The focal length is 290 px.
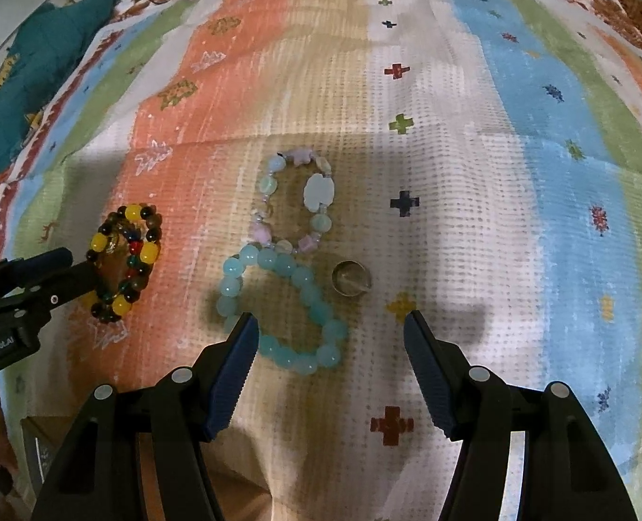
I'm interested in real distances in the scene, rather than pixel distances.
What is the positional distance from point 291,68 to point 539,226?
0.218 meters

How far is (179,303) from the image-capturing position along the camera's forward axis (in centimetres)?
15.6

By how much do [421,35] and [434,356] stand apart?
275 millimetres

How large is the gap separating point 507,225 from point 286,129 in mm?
152

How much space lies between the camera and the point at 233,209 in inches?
6.64

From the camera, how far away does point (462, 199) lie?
0.146m

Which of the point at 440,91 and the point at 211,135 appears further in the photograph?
the point at 211,135

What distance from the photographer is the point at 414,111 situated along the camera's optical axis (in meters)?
0.169

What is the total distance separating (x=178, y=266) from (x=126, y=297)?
0.044 metres

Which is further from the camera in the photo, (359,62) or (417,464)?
(359,62)

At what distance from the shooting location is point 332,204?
0.160m

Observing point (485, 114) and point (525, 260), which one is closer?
point (525, 260)

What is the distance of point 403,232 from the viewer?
0.149 meters

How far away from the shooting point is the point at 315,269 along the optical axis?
151 millimetres

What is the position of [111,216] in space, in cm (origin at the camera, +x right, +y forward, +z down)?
(-15.6, 17.2, -3.1)

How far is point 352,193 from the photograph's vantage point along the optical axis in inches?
6.32

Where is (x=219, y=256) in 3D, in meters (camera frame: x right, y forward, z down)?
(-0.059, 0.161, -0.002)

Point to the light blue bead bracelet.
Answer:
(285,313)

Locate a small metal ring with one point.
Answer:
[351,277]
